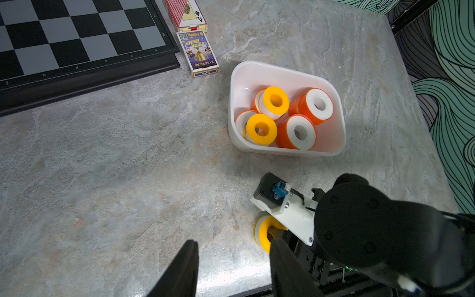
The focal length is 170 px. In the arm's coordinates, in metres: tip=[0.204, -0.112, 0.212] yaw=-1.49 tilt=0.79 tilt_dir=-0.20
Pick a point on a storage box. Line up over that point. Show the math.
Storage box: at (282, 71)
Where the gripper would land: (201, 216)
Gap right in the picture ≈ 0.145 m
Gap up in the picture ≈ 0.266 m
Picture right, in the arm's axes = (cos(yaw), sin(yaw)) = (cos(-1.49), sin(-1.49)) = (0.081, -0.997)
Picture up, in the arm's axes = (-sin(yaw), cos(yaw)) = (0.997, 0.081)
Move = gap right × picture right + gap up × picture up = 0.145 × (0.081, -0.997) + 0.266 × (0.997, 0.081) = (0.277, -0.123) m
Goal = tip + move = (0.204, -0.112) + (0.277, -0.123) = (0.481, -0.235) m
Distance to move = √(0.277² + (-0.123)²) = 0.303 m
Already lined up (within 0.02 m)? 0.303 ≥ 0.02, so no
